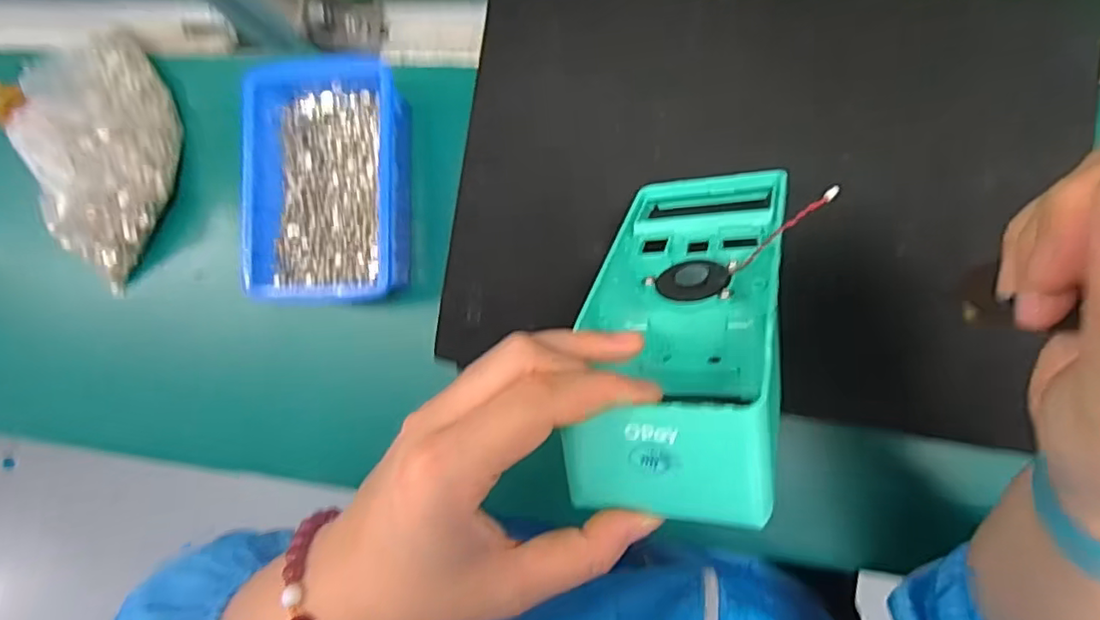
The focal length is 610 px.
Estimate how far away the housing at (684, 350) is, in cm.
27.6
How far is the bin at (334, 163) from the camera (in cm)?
40.2
